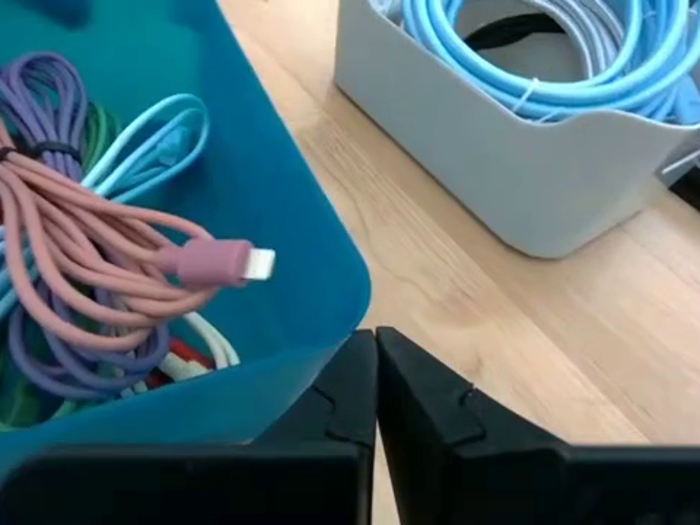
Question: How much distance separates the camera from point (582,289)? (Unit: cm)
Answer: approx. 22.3 centimeters

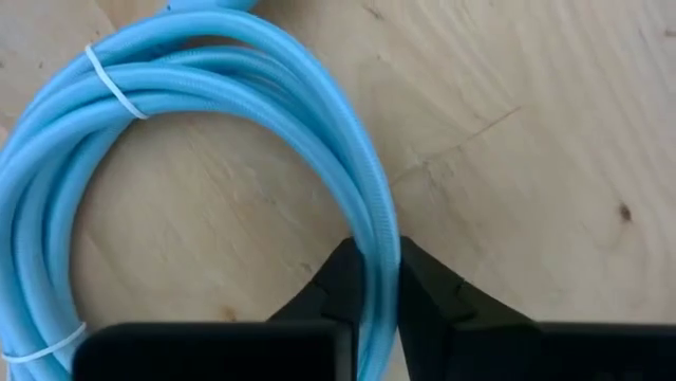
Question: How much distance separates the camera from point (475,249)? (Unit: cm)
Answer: approx. 10.6 centimeters

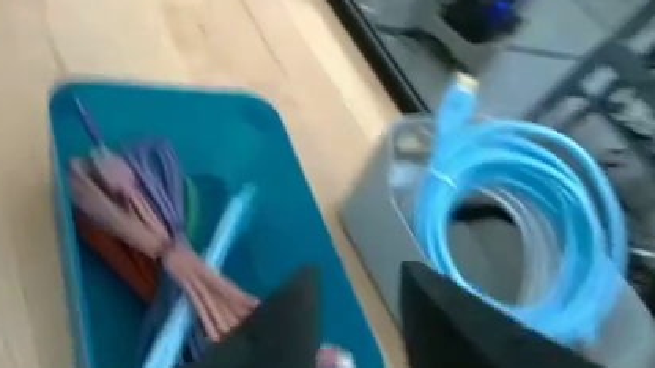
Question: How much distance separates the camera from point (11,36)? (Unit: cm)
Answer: approx. 32.7 centimeters

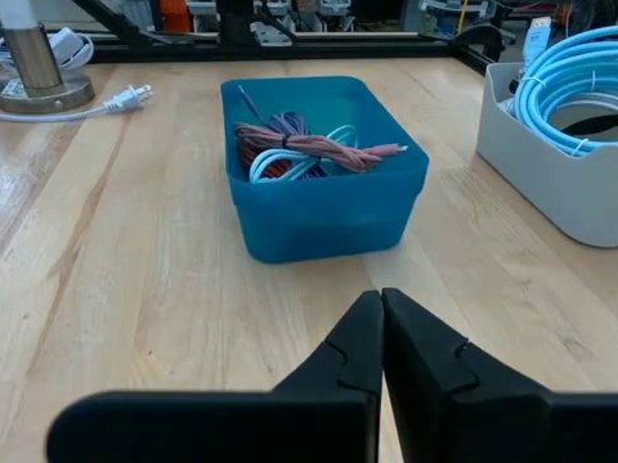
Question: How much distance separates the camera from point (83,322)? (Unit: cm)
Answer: approx. 24.4 centimeters

